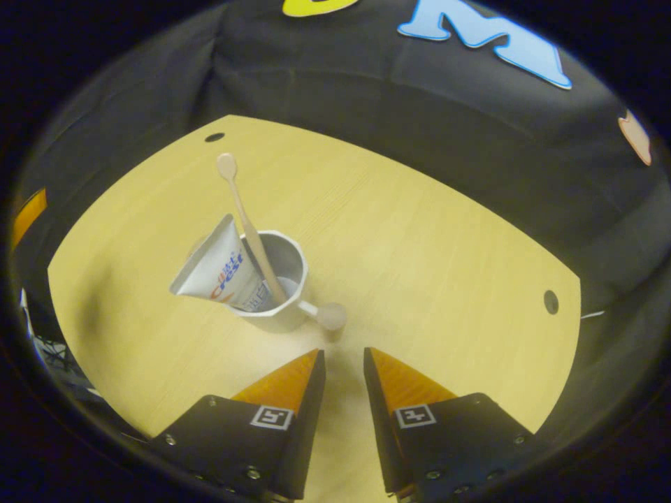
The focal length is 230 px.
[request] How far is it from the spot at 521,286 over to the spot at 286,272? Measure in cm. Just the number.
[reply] 39.6
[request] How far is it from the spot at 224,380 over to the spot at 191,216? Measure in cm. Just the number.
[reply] 29.7
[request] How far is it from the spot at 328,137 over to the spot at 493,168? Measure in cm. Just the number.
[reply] 41.3
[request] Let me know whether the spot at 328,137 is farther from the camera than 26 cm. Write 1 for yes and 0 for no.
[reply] 1
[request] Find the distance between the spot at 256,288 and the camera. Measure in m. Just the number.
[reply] 0.154
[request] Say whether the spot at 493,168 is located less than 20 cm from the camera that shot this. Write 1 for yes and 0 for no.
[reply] 0
